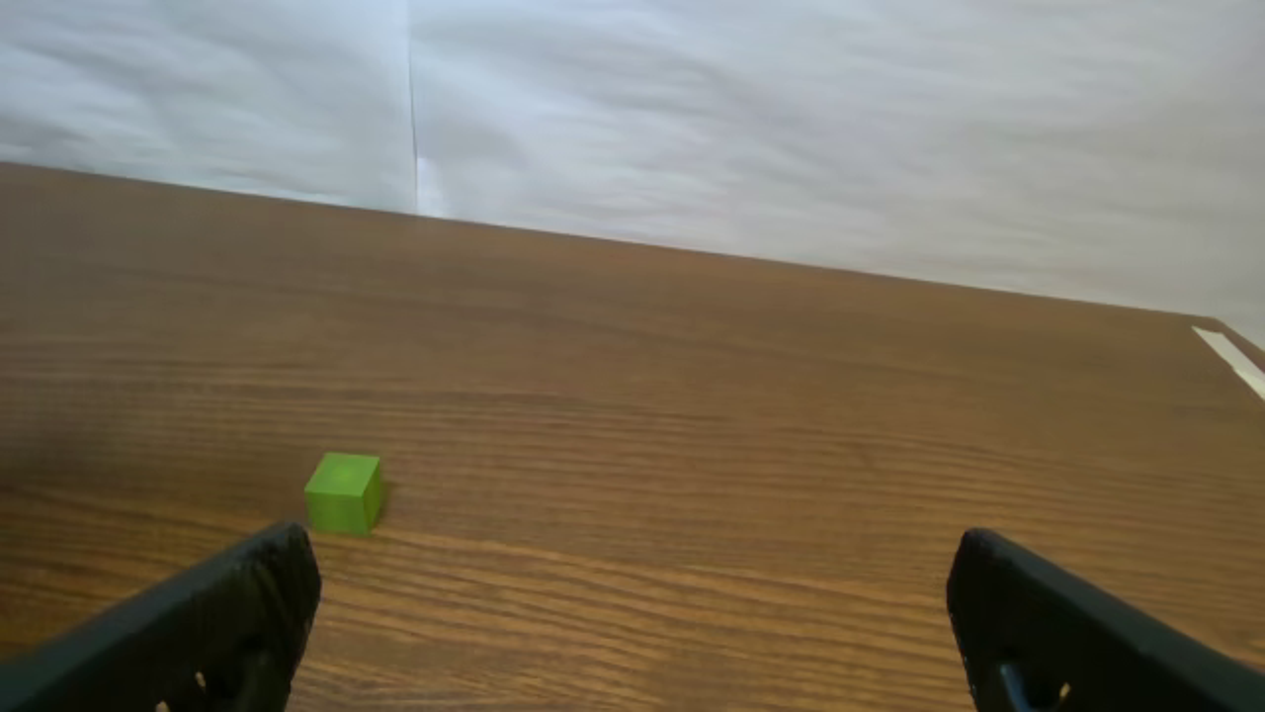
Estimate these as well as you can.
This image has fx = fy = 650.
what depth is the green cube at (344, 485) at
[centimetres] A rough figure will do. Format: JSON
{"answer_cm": 30}

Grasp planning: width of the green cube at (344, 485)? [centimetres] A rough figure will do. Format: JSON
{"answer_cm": 3}

